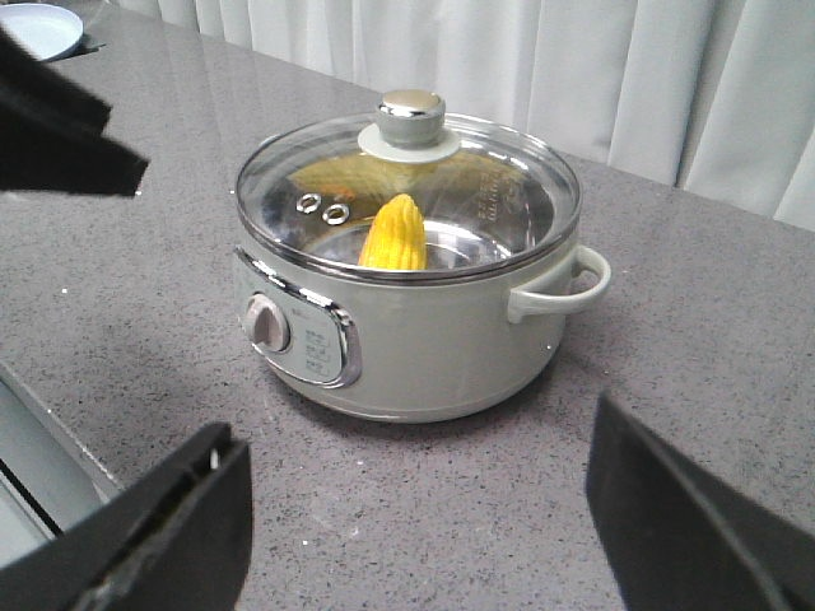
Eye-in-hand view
From this photo, how wide is the pot in meters? Just the number.
0.237

Range to the corn located at (395, 242) in meters? Just the number.
0.458

Judging from the image, how far is the pot located at (428, 344) from the round knob located at (264, 321) in meters? Just the number.
0.105

